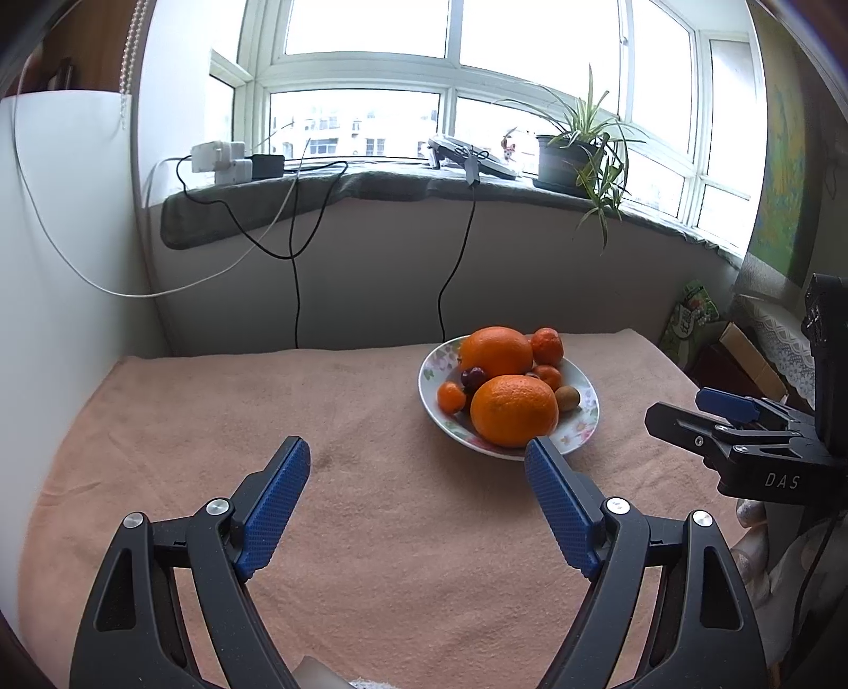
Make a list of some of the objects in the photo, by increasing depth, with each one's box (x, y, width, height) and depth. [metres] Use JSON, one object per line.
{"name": "large orange fruit", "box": [471, 375, 87, 73], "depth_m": 0.228}
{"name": "floral plate", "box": [418, 336, 181, 125], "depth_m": 0.269}
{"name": "dark purple plum", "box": [461, 367, 27, 26], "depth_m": 0.285}
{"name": "large orange fruit", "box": [458, 326, 75, 52], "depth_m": 0.298}
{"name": "white power adapter", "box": [191, 141, 61, 44], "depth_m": 0.365}
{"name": "black power adapter", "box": [249, 154, 37, 27], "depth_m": 0.414}
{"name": "potted spider plant", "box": [498, 65, 144, 184], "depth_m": 0.456}
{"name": "green plastic bag", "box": [659, 280, 64, 91], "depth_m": 0.627}

